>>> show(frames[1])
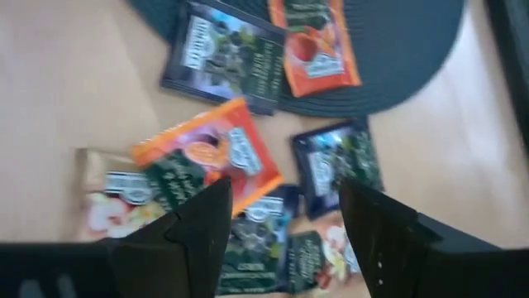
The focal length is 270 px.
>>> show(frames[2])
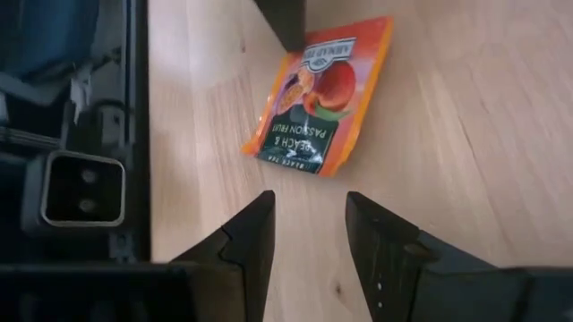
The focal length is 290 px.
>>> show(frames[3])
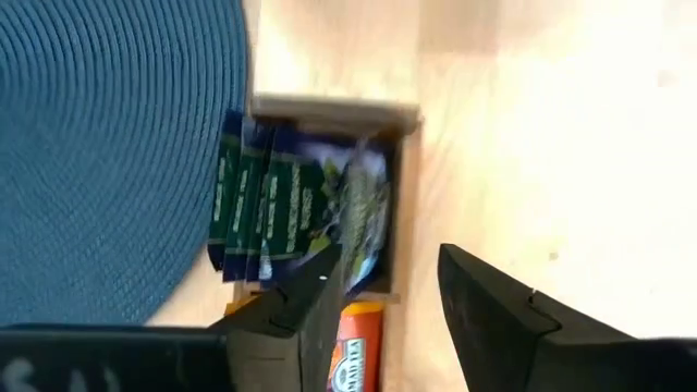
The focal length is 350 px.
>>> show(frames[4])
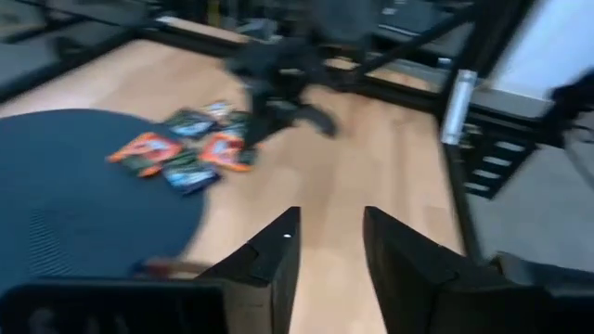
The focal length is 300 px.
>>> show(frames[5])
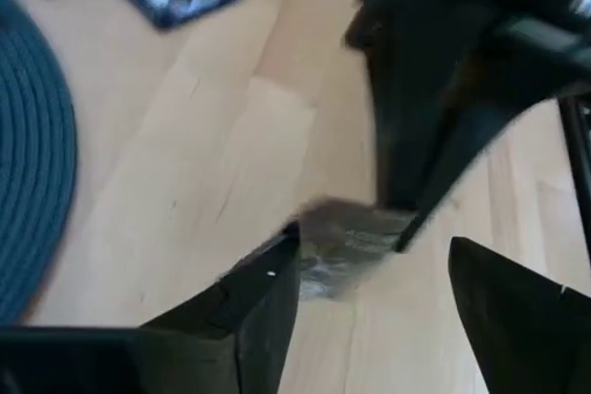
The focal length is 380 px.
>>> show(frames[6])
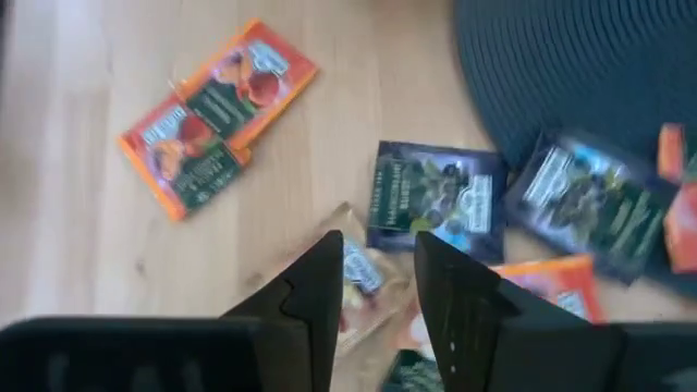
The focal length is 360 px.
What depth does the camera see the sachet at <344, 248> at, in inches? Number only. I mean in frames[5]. 4.8
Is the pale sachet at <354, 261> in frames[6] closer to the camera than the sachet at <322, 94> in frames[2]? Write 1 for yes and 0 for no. 0
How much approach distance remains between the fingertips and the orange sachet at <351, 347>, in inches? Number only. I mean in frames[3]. 1.4
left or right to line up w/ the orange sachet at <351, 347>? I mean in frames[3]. left
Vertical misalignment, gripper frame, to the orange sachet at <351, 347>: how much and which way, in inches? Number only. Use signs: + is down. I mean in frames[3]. +2.6
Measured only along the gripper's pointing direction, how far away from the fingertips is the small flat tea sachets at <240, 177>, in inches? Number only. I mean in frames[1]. 2.3
